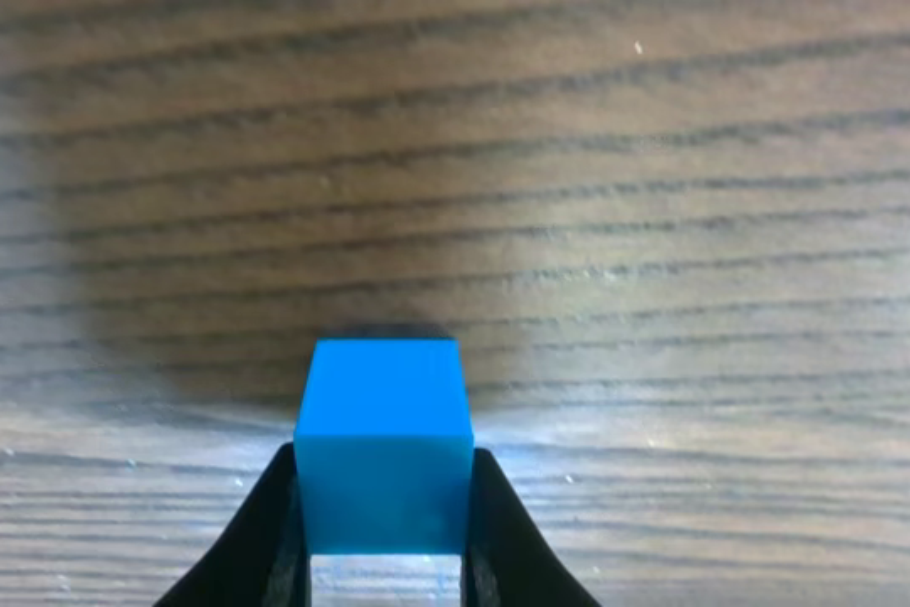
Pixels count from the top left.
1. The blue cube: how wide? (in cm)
2.5 cm
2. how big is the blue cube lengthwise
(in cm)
3.5 cm
